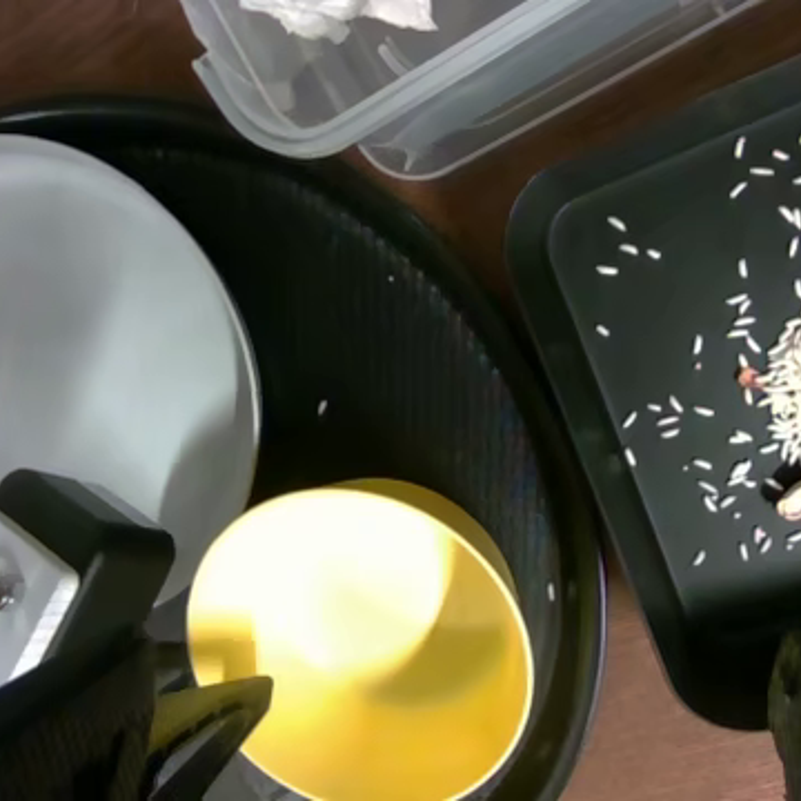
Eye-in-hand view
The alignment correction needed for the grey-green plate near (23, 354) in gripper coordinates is 178 mm left and 34 mm down.
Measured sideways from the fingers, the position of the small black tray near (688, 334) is 76 mm right.
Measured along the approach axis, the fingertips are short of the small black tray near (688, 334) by 157 mm.
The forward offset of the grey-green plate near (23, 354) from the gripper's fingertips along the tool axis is 199 mm.
